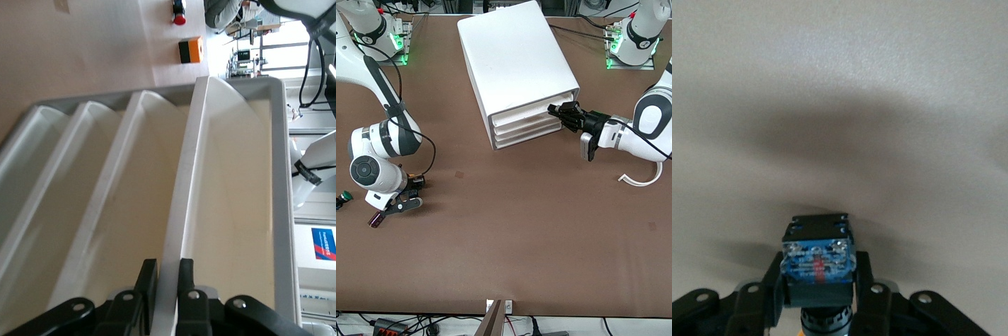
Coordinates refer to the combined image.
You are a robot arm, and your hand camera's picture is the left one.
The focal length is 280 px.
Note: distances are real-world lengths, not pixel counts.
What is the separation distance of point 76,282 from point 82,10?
0.406 metres

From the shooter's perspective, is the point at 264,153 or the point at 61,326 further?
the point at 264,153

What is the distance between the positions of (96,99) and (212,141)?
14.0 centimetres

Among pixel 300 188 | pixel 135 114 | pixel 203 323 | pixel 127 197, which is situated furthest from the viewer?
pixel 300 188

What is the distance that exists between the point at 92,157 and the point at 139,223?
0.304ft

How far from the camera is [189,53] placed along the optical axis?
2.945 ft

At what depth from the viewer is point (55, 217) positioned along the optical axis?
25.0cm

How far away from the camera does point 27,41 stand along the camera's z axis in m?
0.333

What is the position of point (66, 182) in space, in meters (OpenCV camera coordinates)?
(-0.095, 0.014, 0.264)

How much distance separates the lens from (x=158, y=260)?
0.830 ft

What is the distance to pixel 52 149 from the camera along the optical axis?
31.5 cm

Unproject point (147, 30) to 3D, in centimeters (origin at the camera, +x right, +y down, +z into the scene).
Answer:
(-4.8, -32.9, 65.9)

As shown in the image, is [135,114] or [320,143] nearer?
[135,114]

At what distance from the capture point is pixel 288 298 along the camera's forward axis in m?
0.139

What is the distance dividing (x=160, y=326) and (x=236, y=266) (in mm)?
184

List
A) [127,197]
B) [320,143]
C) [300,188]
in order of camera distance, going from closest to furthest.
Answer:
1. [127,197]
2. [320,143]
3. [300,188]

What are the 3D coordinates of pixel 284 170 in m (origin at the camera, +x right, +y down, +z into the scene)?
(0.081, 0.002, 0.187)

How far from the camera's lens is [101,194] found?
0.212m

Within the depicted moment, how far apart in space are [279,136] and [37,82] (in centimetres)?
29.6

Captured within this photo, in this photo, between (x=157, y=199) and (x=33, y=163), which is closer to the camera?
(x=157, y=199)

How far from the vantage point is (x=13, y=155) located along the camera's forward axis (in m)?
0.295

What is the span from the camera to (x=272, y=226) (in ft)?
0.544

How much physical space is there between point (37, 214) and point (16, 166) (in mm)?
86
